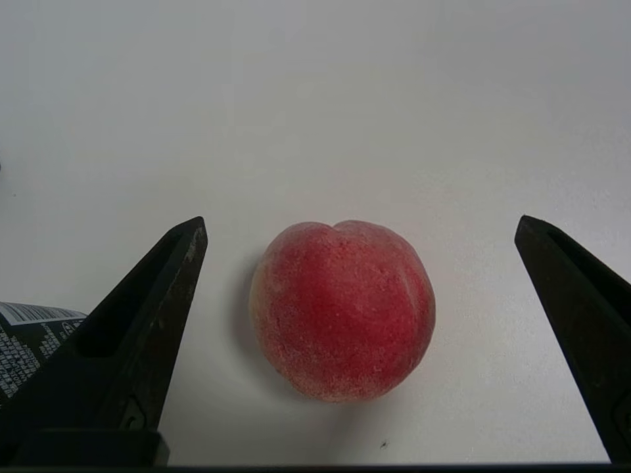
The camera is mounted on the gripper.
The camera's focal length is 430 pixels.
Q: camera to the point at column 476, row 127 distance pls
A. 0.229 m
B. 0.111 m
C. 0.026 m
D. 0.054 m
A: A
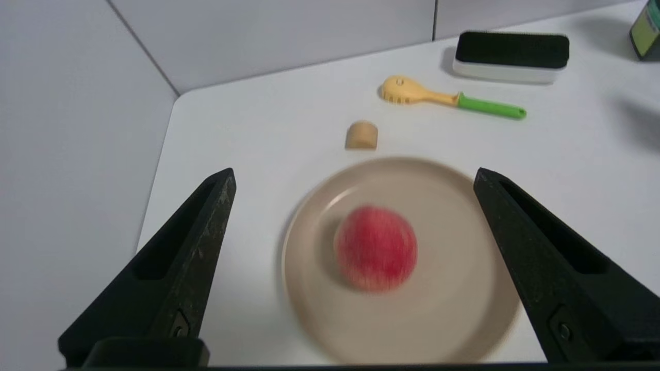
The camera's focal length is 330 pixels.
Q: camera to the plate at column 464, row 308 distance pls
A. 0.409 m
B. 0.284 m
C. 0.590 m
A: B
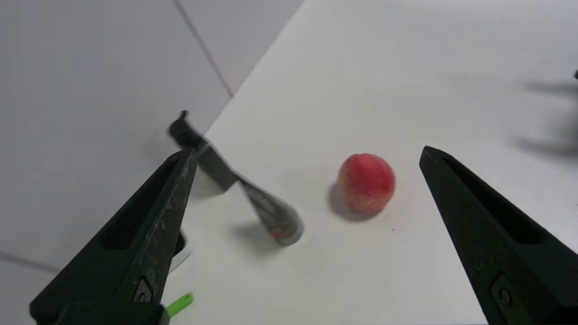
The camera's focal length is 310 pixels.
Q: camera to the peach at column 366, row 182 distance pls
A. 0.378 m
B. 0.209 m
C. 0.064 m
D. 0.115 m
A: A
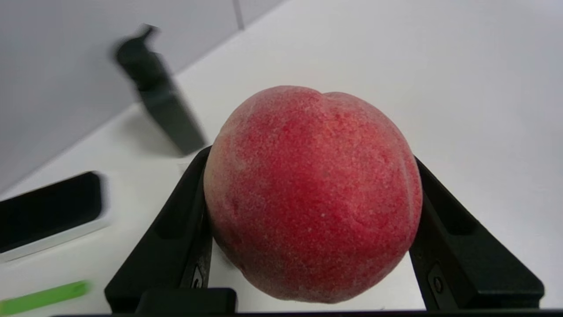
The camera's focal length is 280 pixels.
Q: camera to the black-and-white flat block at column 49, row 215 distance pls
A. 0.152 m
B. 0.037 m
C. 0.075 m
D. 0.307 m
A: D
